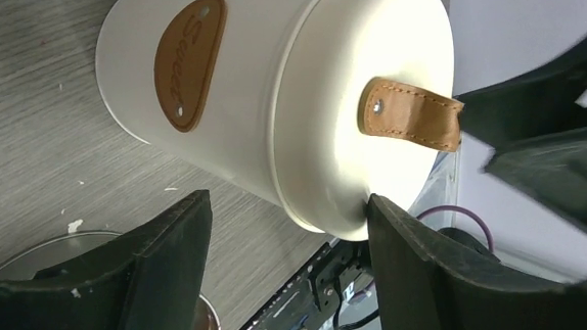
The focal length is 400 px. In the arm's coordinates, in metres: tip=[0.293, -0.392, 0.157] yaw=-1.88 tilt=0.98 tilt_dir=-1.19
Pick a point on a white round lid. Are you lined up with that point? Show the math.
White round lid: pixel (375, 25)
Where the gripper would land if it went straight down: (286, 199)
Gap right in the picture ≈ 0.009 m
Gap up in the picture ≈ 0.063 m
Picture right, in the arm's axes = (cos(yaw), sin(yaw)) = (cos(-1.88), sin(-1.88)) = (-0.304, -0.953)
Picture up, in the arm's axes = (-sin(yaw), cos(yaw)) = (0.953, -0.304)
Move = gap right × picture right + gap up × picture up = 0.009 × (-0.304, -0.953) + 0.063 × (0.953, -0.304) = (0.057, -0.028) m
New position = tip + move = (0.293, -0.392) + (0.057, -0.028) = (0.350, -0.420) m
Distance to move = √(0.057² + (-0.028)²) = 0.064 m
Lined up (within 0.02 m)? 0.064 ≥ 0.02, so no
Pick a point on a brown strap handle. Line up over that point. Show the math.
Brown strap handle: pixel (396, 110)
Where the gripper would land if it went straight down: (286, 199)
Gap right in the picture ≈ 0.016 m
Gap up in the picture ≈ 0.036 m
Picture right, in the arm's axes = (cos(yaw), sin(yaw)) = (cos(-1.88), sin(-1.88)) = (-0.304, -0.953)
Picture up, in the arm's axes = (-sin(yaw), cos(yaw)) = (0.953, -0.304)
Move = gap right × picture right + gap up × picture up = 0.016 × (-0.304, -0.953) + 0.036 × (0.953, -0.304) = (0.029, -0.026) m
New position = tip + move = (0.293, -0.392) + (0.029, -0.026) = (0.322, -0.418) m
Distance to move = √(0.029² + (-0.026)²) = 0.039 m
Lined up before the move (within 0.02 m)? 0.039 ≥ 0.02, so no
